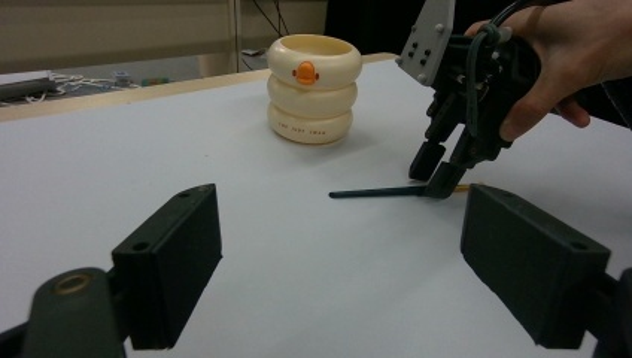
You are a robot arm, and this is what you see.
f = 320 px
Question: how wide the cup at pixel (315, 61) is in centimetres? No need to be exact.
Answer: ~10cm

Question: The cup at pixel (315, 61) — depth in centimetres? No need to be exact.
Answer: ~31cm

